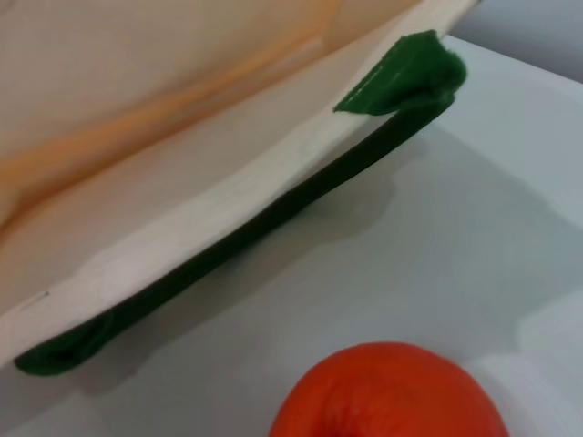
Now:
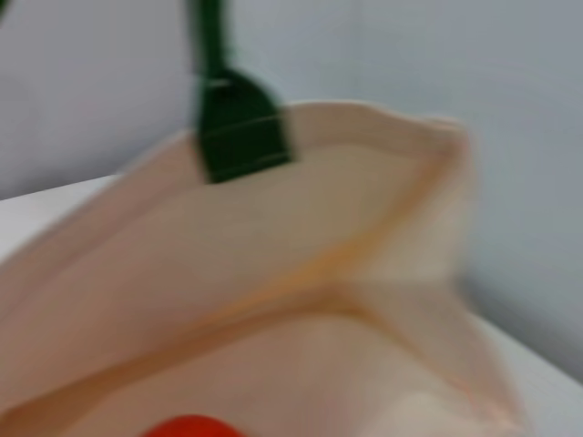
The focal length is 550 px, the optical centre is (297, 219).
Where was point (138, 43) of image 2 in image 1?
out of view
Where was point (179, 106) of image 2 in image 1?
out of view
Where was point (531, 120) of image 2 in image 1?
out of view
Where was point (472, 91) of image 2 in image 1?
out of view
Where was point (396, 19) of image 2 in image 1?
out of view
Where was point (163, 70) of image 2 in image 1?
out of view
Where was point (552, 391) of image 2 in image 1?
[563, 109]
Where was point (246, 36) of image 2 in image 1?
out of view
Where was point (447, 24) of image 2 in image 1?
out of view
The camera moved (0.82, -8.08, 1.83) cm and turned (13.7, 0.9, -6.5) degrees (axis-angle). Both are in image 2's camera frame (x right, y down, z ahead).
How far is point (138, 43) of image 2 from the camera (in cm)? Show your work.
Same point in image 1: out of view, so can't triangulate
Depth by eye ≈ 76.8 cm
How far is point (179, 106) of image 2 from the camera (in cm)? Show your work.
Same point in image 1: out of view, so can't triangulate
Depth by eye ≈ 83.7 cm
